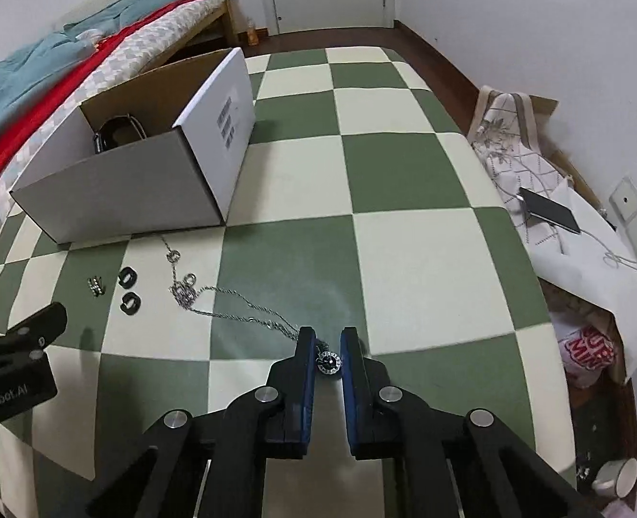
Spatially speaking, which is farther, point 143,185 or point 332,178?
point 332,178

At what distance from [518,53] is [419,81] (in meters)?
0.80

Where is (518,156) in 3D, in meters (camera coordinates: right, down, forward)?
(0.459, -0.239, 0.539)

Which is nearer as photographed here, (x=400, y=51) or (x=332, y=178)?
(x=332, y=178)

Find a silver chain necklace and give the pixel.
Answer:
[229, 304]

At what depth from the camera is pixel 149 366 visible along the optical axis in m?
0.13

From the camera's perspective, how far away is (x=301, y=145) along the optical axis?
20.5 cm

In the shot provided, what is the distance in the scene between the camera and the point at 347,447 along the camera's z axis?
10.3 cm

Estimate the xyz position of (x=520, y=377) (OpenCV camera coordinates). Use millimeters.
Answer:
(95, 56, 108)

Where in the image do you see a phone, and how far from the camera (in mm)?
[550,216], 430 mm

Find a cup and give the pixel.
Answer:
(618, 482)

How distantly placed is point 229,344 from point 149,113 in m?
0.22

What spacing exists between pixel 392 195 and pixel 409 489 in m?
0.16

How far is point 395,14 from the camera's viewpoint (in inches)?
61.57

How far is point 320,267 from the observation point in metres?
0.15

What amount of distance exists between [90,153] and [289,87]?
213mm

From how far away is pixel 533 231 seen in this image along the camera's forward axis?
44.2cm

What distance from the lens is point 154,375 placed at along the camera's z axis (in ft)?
0.41

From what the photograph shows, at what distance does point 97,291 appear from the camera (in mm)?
152

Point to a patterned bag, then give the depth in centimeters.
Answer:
(516, 140), 54.8 centimeters
